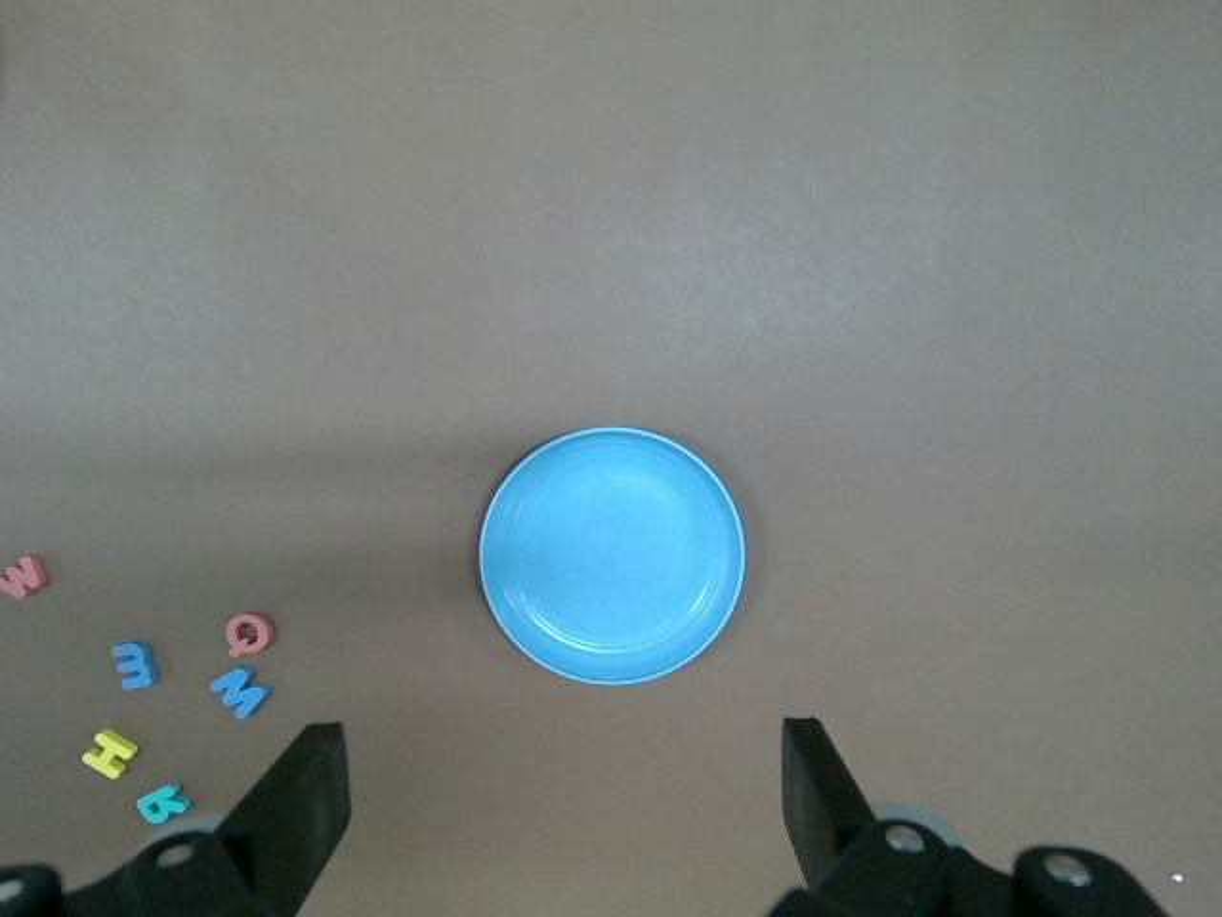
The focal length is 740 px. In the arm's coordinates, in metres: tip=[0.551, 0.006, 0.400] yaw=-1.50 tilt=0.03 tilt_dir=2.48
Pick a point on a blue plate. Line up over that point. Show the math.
Blue plate: at (611, 556)
Spot straight below the gripper: (606, 468)
Error right in the picture ≈ 0.004 m
Error up in the picture ≈ -0.069 m
Picture right, in the arm's axes = (cos(yaw), sin(yaw)) = (cos(-1.50), sin(-1.50)) = (0.071, -0.997)
Picture up, in the arm's axes = (-sin(yaw), cos(yaw)) = (0.997, 0.071)
Move = error right × picture right + error up × picture up = 0.004 × (0.071, -0.997) + (-0.069) × (0.997, 0.071) = (-0.069, -0.009) m
New position = tip + move = (0.551, 0.006) + (-0.069, -0.009) = (0.482, -0.003) m
Length of the move = √((-0.069)² + (-0.009)²) = 0.070 m
Lined up before moving (within 0.02 m)? 0.070 ≥ 0.02, so no
